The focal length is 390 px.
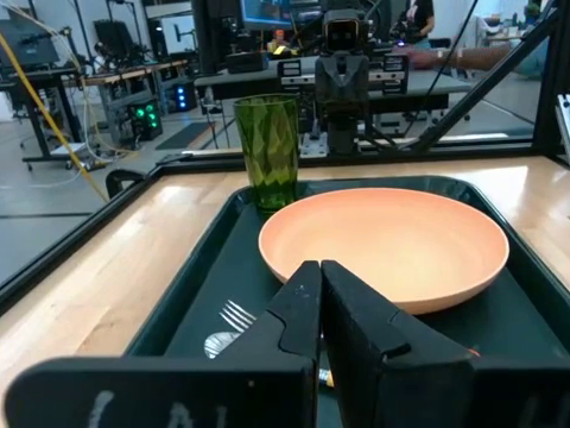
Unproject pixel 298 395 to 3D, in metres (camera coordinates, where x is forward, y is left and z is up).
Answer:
(0.036, -0.001, -0.017)

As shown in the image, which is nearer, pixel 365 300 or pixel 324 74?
pixel 365 300

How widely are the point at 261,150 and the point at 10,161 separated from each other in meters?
5.371

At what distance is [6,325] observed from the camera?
14.88 inches

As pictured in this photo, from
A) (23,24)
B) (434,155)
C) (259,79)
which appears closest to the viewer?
(434,155)

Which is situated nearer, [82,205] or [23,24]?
[82,205]

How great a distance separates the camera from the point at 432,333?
0.214 ft

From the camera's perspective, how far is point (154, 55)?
5241 mm

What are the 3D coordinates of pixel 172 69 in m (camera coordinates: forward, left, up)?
(5.540, 1.616, 2.079)

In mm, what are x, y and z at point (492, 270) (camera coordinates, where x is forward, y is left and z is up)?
(331, -180, -49)

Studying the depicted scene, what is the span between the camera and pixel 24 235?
267.4 centimetres

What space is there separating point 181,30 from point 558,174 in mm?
5509

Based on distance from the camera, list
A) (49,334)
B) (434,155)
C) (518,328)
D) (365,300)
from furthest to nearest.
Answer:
1. (434,155)
2. (49,334)
3. (518,328)
4. (365,300)

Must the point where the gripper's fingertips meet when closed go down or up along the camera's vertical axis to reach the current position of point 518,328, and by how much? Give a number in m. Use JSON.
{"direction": "down", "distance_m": 0.073}

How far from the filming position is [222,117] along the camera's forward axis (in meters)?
1.195

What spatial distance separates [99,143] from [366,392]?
506.1 cm

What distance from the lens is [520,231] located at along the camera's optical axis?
455 mm

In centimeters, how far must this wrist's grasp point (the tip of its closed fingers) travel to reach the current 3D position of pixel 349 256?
32.9

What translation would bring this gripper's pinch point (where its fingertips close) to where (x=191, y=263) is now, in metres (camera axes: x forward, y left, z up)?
(0.300, 0.109, -0.032)

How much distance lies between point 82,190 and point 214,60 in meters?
2.776

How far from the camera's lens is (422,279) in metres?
0.373

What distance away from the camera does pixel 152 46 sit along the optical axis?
5.199 meters

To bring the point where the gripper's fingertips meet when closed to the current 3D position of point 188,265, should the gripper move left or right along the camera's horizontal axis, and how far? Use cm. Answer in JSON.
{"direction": "left", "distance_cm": 11.2}

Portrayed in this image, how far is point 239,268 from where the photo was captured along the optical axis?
0.436m

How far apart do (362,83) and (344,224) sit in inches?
7.48

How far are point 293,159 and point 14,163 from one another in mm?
5174
